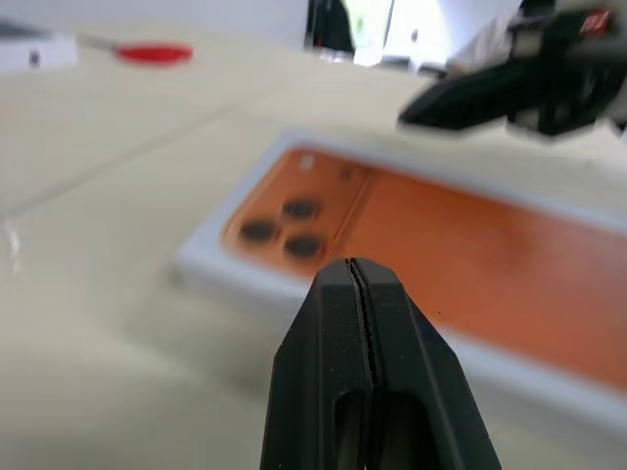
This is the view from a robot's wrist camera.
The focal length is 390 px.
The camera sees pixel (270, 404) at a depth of 5.9 centimetres.
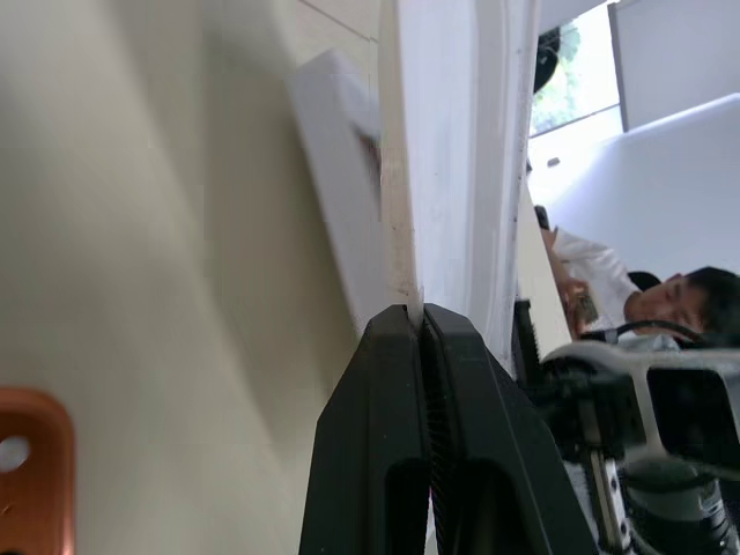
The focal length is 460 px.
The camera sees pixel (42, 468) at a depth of 9.8 centimetres.
